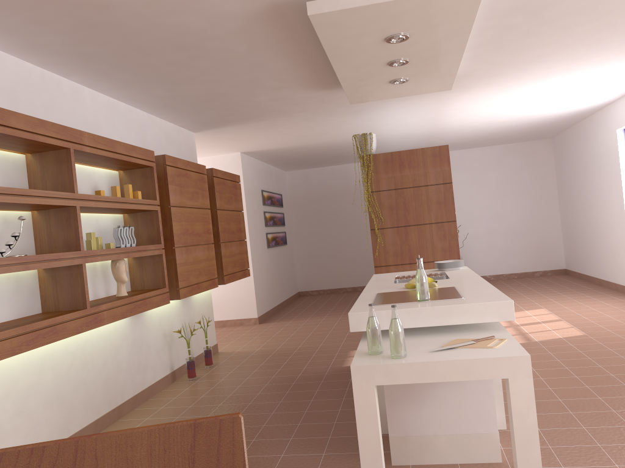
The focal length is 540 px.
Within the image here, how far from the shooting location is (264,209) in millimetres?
8808

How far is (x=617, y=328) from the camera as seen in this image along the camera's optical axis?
527cm

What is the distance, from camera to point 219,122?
570 centimetres

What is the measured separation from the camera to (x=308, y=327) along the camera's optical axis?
711cm

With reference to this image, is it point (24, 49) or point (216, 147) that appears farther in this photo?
point (216, 147)

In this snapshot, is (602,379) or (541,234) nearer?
(602,379)

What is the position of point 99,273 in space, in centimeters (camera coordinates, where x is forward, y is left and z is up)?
(386, 152, -28)

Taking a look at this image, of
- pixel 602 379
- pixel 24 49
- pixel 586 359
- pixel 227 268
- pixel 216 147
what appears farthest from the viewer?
pixel 216 147

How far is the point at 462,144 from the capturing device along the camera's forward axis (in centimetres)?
939

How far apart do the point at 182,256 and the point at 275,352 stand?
1781 millimetres

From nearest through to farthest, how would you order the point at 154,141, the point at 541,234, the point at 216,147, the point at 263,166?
the point at 154,141, the point at 216,147, the point at 263,166, the point at 541,234

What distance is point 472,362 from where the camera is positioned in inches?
88.0

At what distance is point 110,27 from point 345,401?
286cm

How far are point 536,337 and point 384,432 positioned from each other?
2658 mm

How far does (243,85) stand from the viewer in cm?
443

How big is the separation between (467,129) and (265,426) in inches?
226

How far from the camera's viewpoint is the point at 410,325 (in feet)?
9.02

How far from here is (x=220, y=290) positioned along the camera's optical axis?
789cm

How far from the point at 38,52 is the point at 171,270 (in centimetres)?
188

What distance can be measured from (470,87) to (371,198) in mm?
1484

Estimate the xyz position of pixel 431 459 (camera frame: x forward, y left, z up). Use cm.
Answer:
(274, -60, -115)

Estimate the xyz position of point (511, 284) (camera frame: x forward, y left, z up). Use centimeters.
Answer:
(920, -339, -87)

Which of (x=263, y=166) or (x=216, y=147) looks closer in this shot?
(x=216, y=147)
